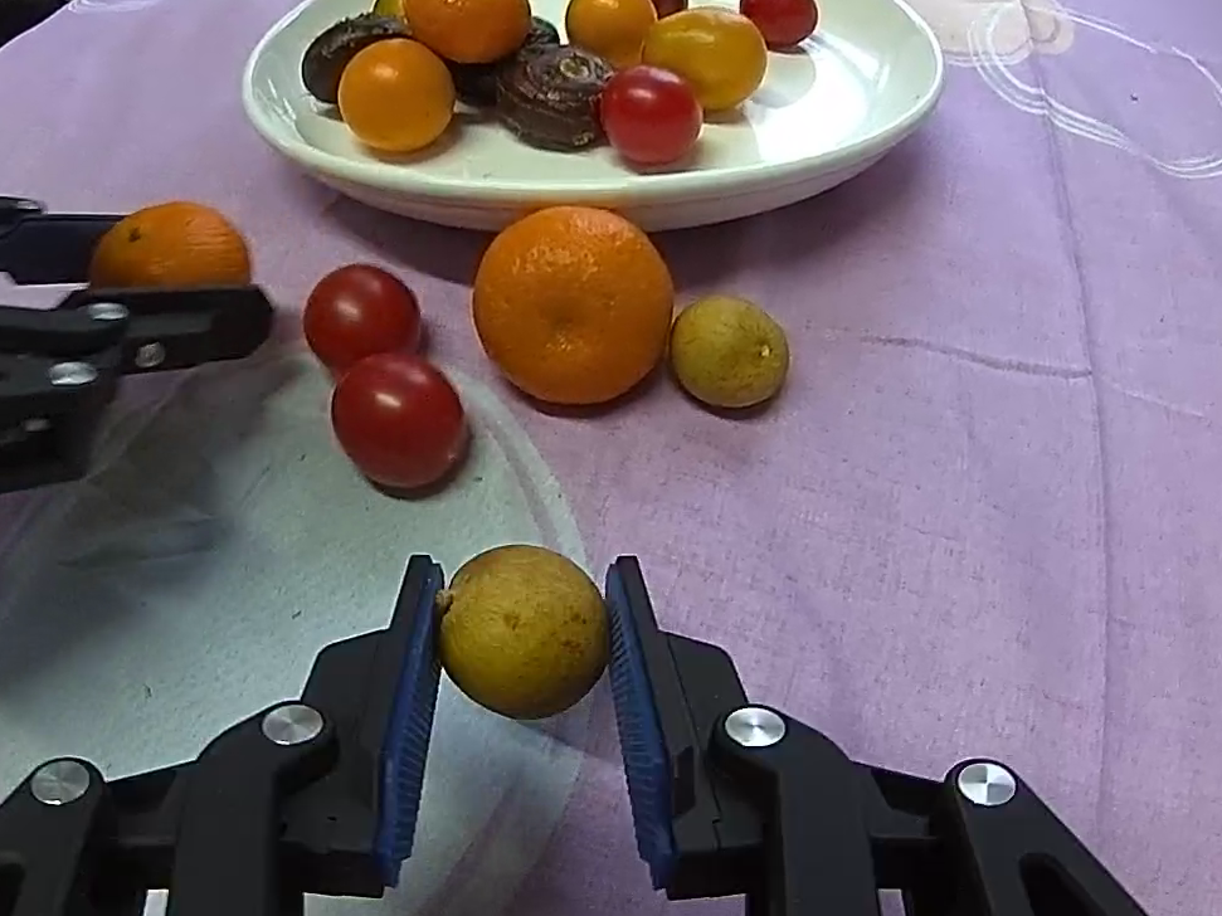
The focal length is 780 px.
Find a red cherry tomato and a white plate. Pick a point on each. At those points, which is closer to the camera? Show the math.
Red cherry tomato: pixel (398, 415), depth ~ 16.1 cm
White plate: pixel (832, 103), depth ~ 25.0 cm
Depths: 16.1 < 25.0
Answer: red cherry tomato
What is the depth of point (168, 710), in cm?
14.0
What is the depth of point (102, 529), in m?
0.172
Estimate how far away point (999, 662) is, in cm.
12.7
